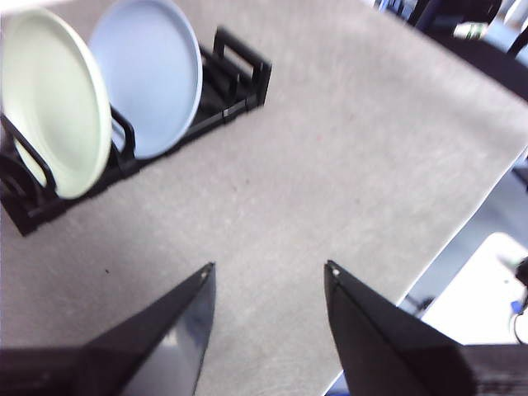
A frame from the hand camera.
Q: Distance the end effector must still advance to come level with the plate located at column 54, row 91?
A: Looks like 335mm.
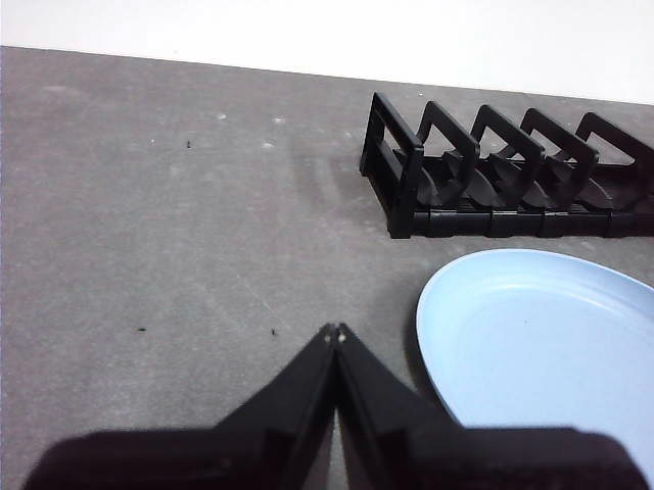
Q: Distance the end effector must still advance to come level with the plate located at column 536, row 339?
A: Looks like 140mm.
